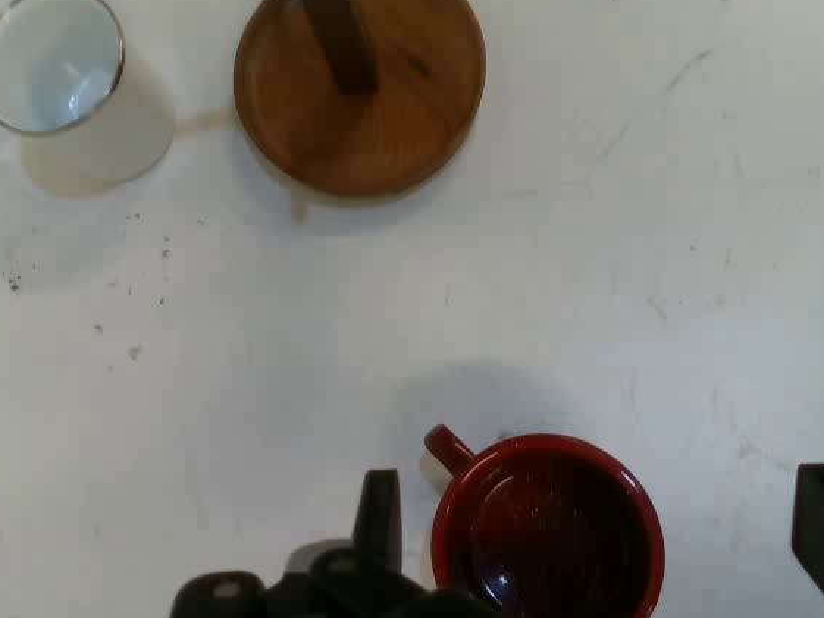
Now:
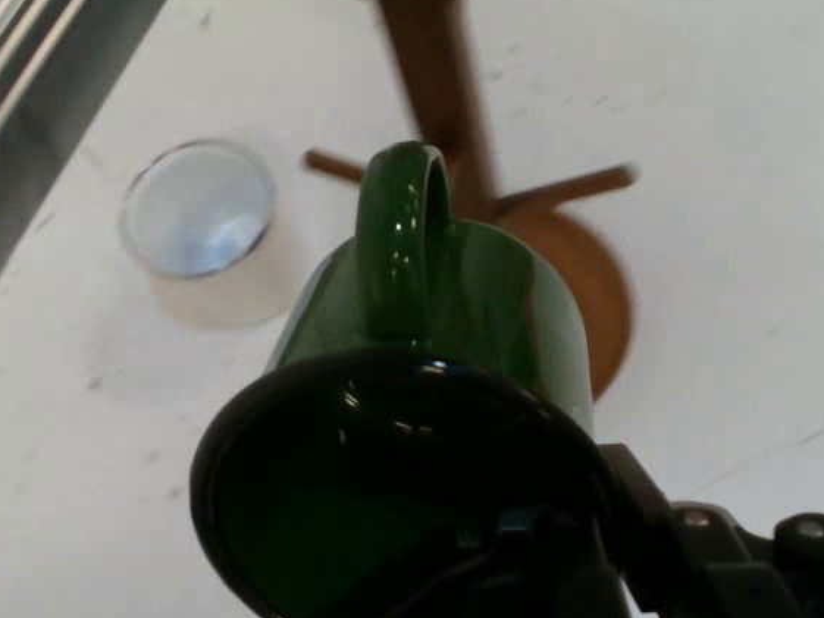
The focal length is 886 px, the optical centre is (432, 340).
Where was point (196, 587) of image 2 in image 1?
[194, 416]
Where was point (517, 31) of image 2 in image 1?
out of view
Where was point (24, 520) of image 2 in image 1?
[4, 426]
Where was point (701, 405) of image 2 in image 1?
[578, 88]
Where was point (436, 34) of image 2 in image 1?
out of view
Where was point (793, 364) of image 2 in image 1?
[643, 22]
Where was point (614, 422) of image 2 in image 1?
[509, 131]
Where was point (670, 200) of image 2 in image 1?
out of view
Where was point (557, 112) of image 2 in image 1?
out of view
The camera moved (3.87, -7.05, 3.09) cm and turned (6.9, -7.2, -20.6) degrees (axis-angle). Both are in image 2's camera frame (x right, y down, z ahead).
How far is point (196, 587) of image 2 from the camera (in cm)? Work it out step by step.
Same point in image 1: (194, 416)
Lens distortion: small
Without the rotation = (194, 416) rotated by (-6.9, 7.2, 20.6) degrees = (276, 451)
Parallax in y = 451 − 587 = -136 px
Pixels from centre = 451 − 340 = 111 px
Depth = (focal length × move down − pixels from centre × move ahead) ÷ parallax = (886 × (-7.05) − 111 × 3.09) ÷ (-136) = (-6246.3 − 342.99) ÷ (-136) = -6589.29 ÷ (-136) = 48.5 cm
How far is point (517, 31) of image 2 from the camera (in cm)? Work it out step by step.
Same point in image 1: out of view, so can't triangulate
Depth by eye ≈ 60.0 cm
